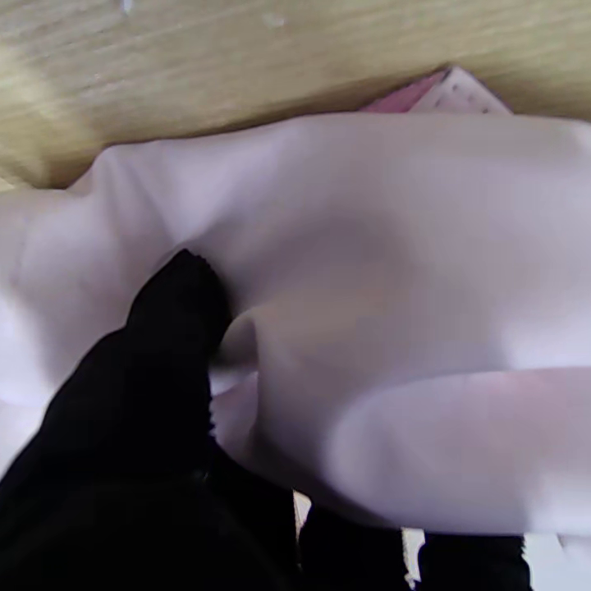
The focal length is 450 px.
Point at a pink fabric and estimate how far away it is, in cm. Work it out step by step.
Pixel: (449, 272)
Edges: (297, 490), (350, 113)
Size in the image = sqrt((350 - 297)**2 + (490 - 113)**2) = 381 px
Actual size ~ 8.2 cm
Depth = focal length * actual size / size in the image = 450 * 8.2 / 381 = 9.7 cm
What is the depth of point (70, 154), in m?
0.132
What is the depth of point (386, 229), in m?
0.097
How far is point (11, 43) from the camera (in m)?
0.098
